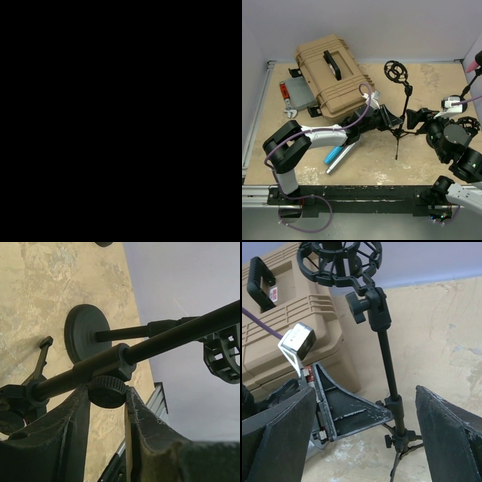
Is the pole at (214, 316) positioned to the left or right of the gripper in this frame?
right

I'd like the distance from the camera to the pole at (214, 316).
11.2cm

